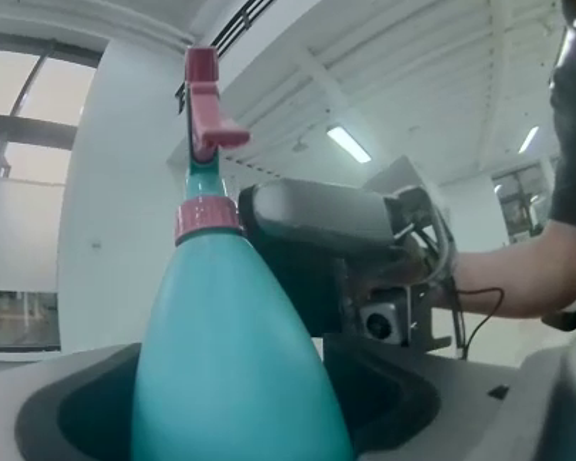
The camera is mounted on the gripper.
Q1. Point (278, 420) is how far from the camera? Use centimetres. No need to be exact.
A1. 4 cm

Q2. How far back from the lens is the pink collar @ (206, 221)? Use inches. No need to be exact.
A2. 3 in

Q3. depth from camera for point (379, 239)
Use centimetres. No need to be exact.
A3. 9 cm

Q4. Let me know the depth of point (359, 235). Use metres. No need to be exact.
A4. 0.09 m

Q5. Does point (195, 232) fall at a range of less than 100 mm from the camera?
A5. Yep

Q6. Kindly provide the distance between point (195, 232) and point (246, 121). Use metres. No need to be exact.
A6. 2.25 m

